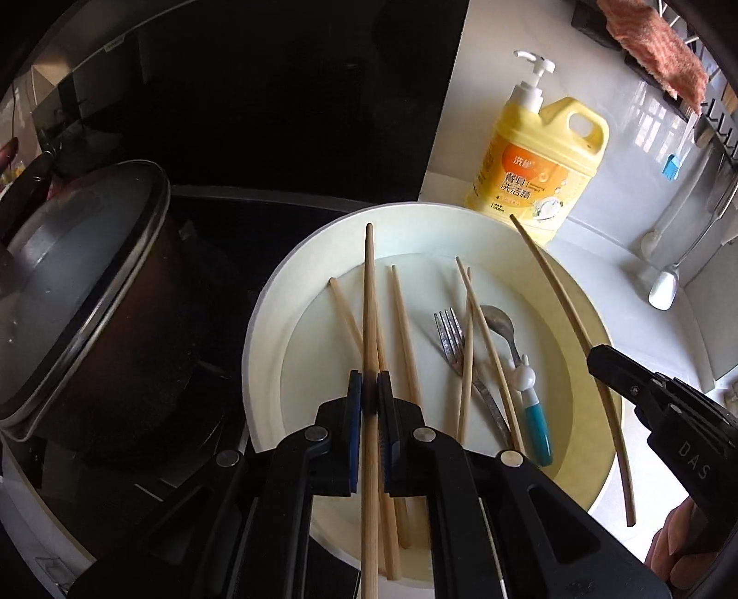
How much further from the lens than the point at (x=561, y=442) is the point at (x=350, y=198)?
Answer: My estimate is 148 mm.
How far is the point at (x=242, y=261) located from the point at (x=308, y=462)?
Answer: 261 mm
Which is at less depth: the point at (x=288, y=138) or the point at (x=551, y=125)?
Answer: The point at (x=551, y=125) is closest.
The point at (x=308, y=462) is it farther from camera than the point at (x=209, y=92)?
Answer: No
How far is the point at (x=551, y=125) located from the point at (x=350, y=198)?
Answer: Estimated: 254 mm.
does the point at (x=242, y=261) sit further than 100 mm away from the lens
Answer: Yes
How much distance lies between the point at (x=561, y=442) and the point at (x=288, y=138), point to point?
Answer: Around 413 mm.
